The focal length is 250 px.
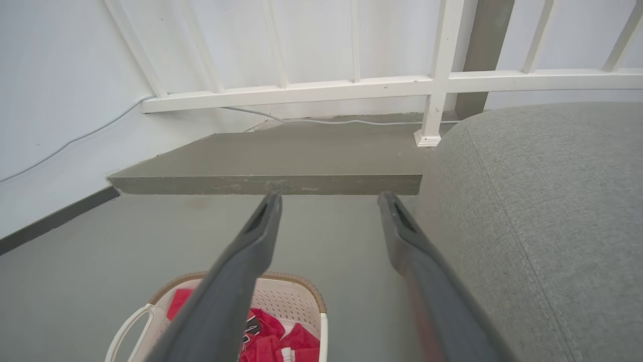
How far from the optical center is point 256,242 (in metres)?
0.080

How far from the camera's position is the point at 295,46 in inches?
32.03

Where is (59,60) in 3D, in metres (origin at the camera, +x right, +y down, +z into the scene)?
(-0.664, -0.304, 0.583)

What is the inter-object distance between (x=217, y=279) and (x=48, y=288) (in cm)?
86.5

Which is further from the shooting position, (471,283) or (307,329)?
(307,329)

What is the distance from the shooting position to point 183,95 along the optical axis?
2.428 feet

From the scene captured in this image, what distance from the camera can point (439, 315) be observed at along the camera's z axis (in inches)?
2.39

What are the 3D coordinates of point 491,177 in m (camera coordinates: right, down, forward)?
(0.174, -0.003, 0.250)

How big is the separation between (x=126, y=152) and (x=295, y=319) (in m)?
0.759

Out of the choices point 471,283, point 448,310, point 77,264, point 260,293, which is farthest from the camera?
point 77,264

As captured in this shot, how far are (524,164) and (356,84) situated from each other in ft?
1.511

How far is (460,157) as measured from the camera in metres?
0.303

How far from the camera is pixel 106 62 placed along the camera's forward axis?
641 mm

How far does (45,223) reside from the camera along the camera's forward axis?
727 millimetres

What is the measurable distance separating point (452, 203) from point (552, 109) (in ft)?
0.562

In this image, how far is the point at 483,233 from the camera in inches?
8.96

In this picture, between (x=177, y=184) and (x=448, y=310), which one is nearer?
(x=448, y=310)

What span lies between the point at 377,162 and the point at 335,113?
0.334 m

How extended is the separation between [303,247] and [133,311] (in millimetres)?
389

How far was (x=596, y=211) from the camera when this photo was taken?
179 mm

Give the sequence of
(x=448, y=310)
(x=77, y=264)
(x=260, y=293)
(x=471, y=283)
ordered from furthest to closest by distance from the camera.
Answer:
(x=77, y=264) > (x=260, y=293) > (x=471, y=283) > (x=448, y=310)

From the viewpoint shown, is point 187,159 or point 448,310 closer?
point 448,310

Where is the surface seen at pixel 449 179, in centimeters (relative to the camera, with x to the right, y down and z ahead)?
(16.0, -0.1, 30.7)
